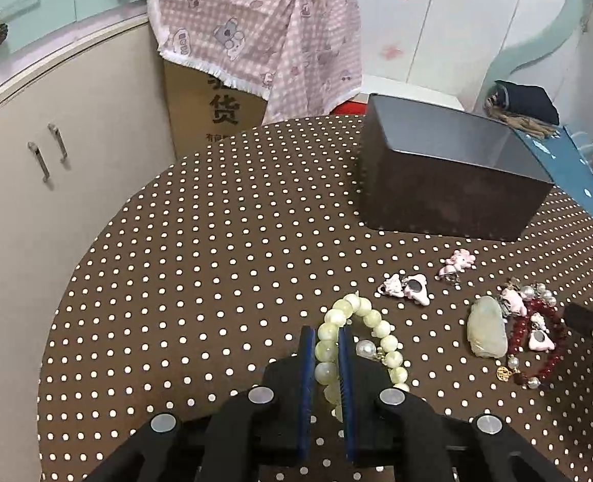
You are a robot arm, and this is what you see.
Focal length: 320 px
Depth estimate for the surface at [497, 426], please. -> about 5.7 cm
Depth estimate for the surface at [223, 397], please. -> about 14.5 cm
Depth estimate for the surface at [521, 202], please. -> about 19.5 cm
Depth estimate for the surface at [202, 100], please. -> about 92.1 cm
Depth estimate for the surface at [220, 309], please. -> about 18.0 cm
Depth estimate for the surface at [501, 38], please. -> about 104.7 cm
